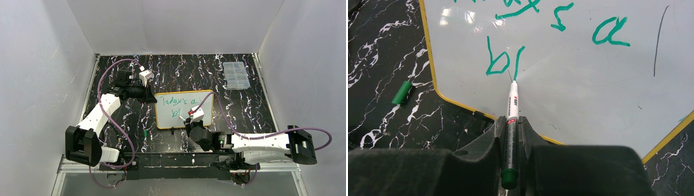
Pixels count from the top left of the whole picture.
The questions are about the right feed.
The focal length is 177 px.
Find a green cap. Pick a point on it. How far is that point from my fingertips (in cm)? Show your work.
Where the fingertips would meet: at (512, 121), depth ≈ 14.9 cm
Green cap: at (402, 92), depth ≈ 29.1 cm
Forward = object depth − fingertip depth = 29.1 − 14.9 = 14.2 cm
Right of the fingertips ≈ -19.0 cm
Down from the fingertips ≈ -3.0 cm
Distance = √(forward² + right² + down²) = √(14.2² + (-19.0)² + (-3.0)²) = 23.9 cm
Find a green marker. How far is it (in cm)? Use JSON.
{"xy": [513, 98], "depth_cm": 17.0}
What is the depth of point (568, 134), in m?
0.23
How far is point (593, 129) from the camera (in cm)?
20.7
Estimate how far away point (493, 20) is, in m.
0.18
